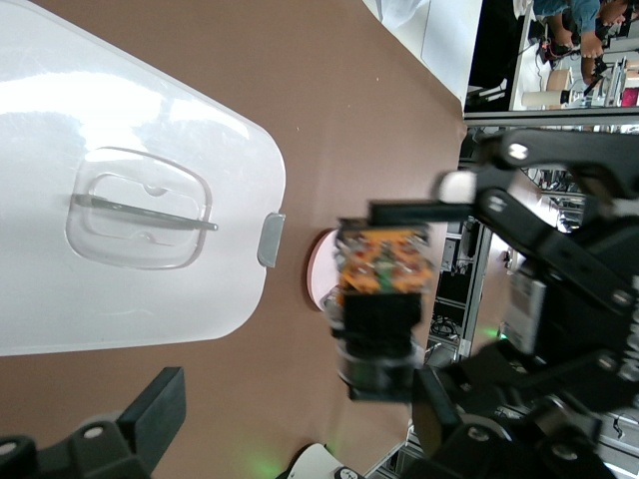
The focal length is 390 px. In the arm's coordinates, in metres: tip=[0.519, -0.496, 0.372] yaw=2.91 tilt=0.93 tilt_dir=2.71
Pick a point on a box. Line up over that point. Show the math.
Box: pixel (121, 270)
Where the gripper would land: (79, 285)
Gap right in the picture ≈ 0.033 m
Gap up in the picture ≈ 0.003 m
Picture right, in the arm's axes = (cos(yaw), sin(yaw)) = (cos(2.91), sin(2.91)) = (-0.973, 0.230)
Picture up, in the arm's axes = (-sin(yaw), cos(yaw)) = (-0.230, -0.973)
Move = gap right · picture right + gap up · picture up = 0.033 · (-0.973, 0.230) + 0.003 · (-0.230, -0.973) = (-0.033, 0.005) m
Goal = tip + move = (0.519, -0.496) + (-0.033, 0.005) = (0.486, -0.491) m
Distance to move = √((-0.033)² + 0.005²) = 0.033 m
Already lined up (within 0.02 m)? 0.033 ≥ 0.02, so no
